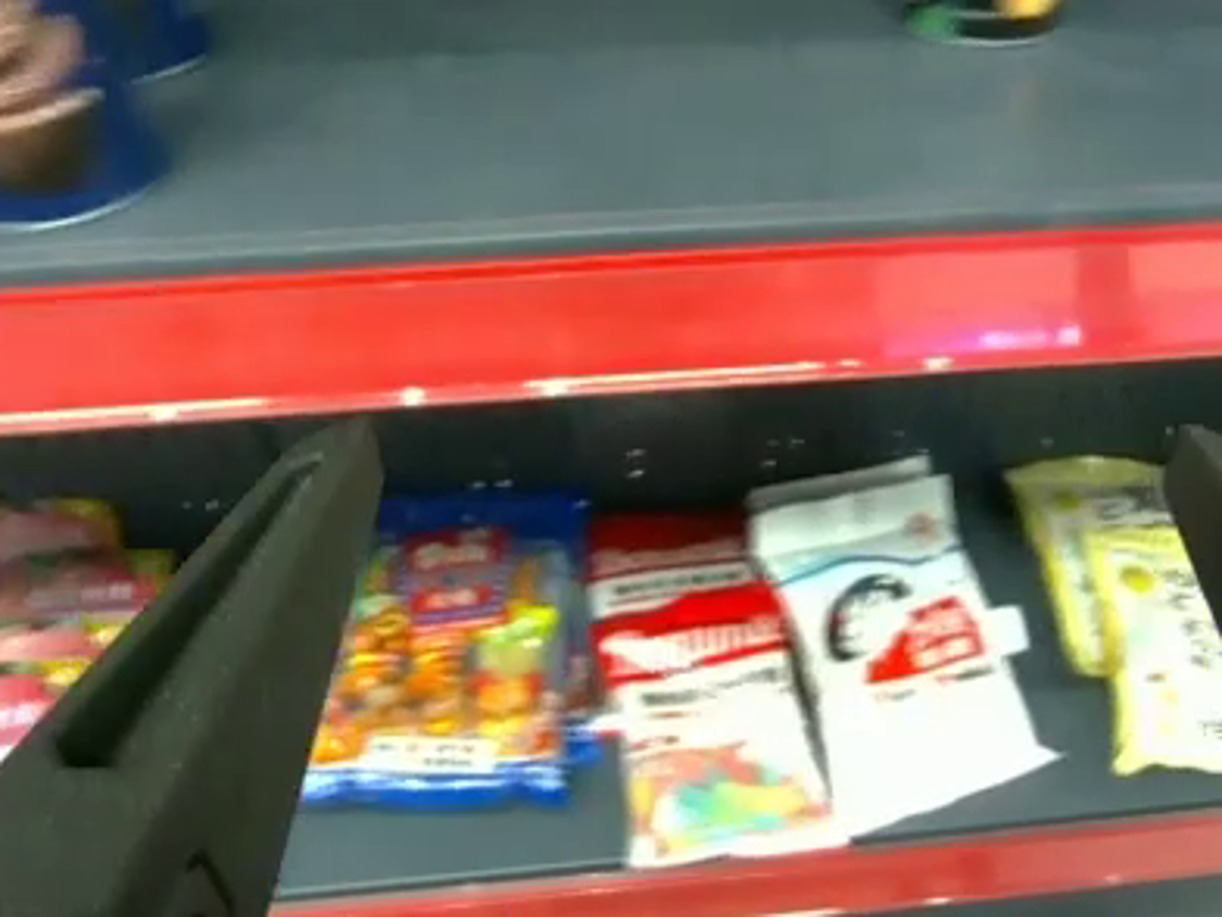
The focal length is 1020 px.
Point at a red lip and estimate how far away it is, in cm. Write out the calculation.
Location: (706, 316)
Opposite edges: (715, 250), (723, 384)
Apparent size = sqrt((723 - 715)**2 + (384 - 250)**2) = 134 px
Actual size ~ 3.9 cm
Distance = focal length * actual size / apparent size = 1020 * 3.9 / 134 = 29.7 cm
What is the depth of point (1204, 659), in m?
0.666
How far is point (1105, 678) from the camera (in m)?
0.685
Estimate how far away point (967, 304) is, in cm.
30.7
